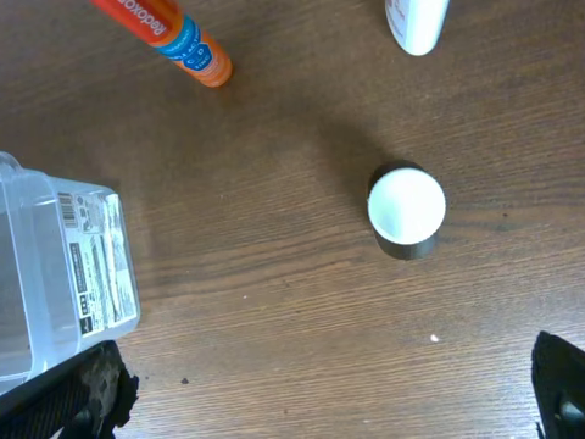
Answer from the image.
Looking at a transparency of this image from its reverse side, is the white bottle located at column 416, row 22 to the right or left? left
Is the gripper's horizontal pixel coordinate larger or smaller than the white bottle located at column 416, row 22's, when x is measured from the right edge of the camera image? larger
